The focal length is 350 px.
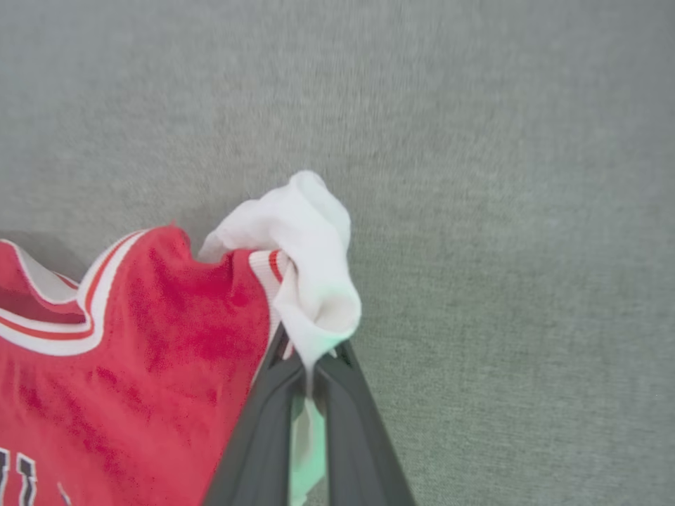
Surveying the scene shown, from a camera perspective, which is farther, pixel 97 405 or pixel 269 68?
pixel 269 68

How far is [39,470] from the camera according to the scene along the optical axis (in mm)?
139

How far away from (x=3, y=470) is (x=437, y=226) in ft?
0.783

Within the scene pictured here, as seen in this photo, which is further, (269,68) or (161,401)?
(269,68)

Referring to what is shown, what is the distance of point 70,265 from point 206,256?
0.282ft

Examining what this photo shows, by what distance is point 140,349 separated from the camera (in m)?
0.131

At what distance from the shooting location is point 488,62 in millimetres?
176

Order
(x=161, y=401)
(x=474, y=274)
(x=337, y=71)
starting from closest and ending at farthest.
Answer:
(x=161, y=401)
(x=474, y=274)
(x=337, y=71)

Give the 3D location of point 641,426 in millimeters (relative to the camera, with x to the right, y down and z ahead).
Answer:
(124, 71, 144)

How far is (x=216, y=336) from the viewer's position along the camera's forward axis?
0.136 metres

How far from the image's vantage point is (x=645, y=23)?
17.7 cm

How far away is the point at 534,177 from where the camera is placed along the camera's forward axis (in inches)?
6.40

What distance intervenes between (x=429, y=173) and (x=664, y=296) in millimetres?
109

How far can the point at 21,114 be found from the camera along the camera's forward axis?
0.192 meters

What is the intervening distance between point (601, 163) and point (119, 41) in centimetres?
25.8

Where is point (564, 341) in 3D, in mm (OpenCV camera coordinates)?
(94, 37, 150)

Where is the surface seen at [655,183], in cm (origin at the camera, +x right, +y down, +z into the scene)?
(13.6, -2.9, 16.0)

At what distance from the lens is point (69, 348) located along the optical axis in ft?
0.464

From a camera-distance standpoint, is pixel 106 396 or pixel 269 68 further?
pixel 269 68

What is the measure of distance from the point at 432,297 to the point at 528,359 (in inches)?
1.82

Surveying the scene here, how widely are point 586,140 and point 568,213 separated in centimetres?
3.5

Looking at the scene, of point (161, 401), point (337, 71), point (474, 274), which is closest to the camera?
point (161, 401)

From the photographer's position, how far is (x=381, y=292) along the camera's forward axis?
0.513ft
